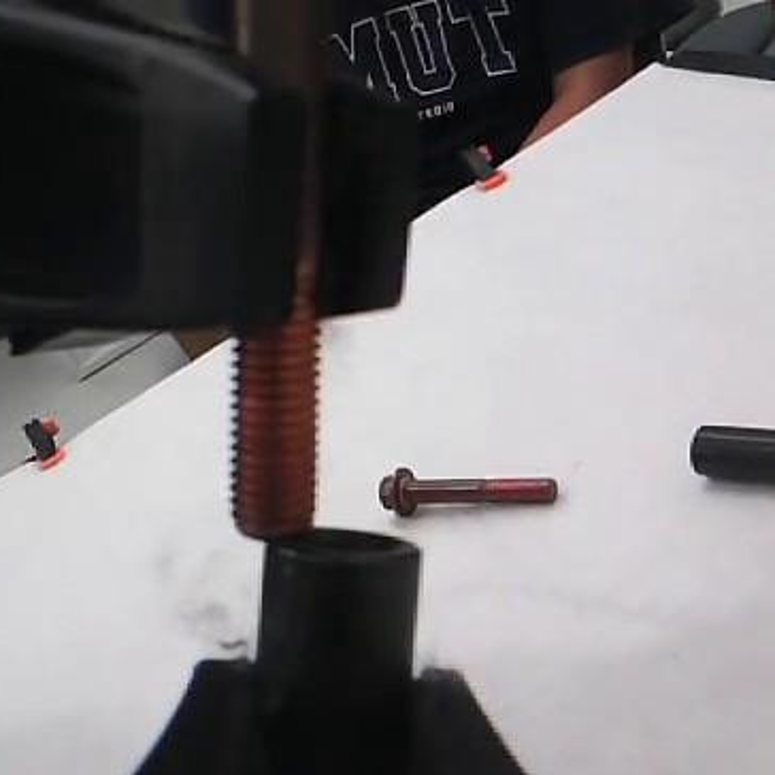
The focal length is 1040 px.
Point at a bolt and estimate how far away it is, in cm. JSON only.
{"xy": [403, 490], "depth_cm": 41.0}
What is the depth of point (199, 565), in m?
0.463
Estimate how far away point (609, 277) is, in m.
0.481
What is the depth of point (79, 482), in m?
0.594
